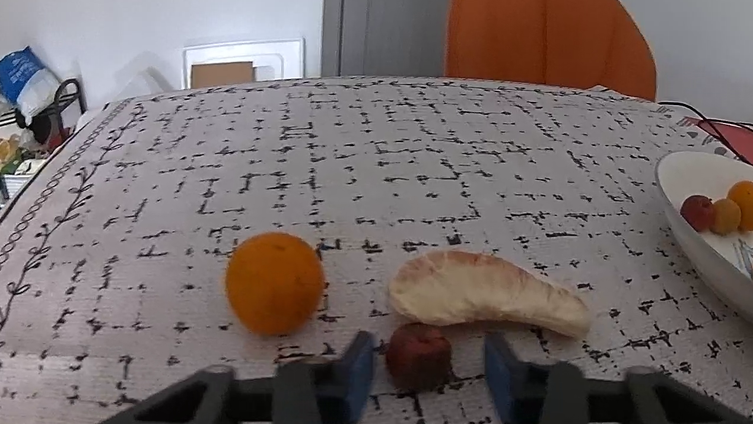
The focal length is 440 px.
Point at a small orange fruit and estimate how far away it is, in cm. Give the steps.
Pixel: (273, 273)
Endpoints: (269, 232), (280, 333)
Size in the image = sqrt((280 - 269)^2 + (333 - 232)^2) = 102 px
Actual size: about 4.0 cm
Distance from the camera = focal length * actual size / size in the image = 440 * 4.0 / 102 = 17.3 cm
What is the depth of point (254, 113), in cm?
34.9
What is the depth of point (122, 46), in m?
1.245
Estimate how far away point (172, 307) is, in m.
0.169
